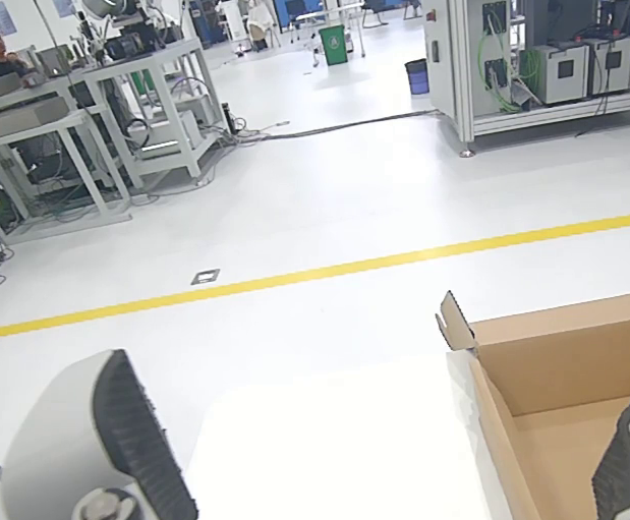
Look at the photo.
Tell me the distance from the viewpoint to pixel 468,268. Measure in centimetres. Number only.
194
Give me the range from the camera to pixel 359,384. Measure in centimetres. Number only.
45
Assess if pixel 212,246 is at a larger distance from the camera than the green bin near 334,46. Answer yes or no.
no
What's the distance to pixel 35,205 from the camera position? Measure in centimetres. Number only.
403
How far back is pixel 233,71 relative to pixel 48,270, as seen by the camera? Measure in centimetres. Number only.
357
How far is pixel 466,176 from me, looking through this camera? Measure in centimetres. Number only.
273
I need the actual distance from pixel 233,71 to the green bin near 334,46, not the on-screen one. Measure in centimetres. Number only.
124
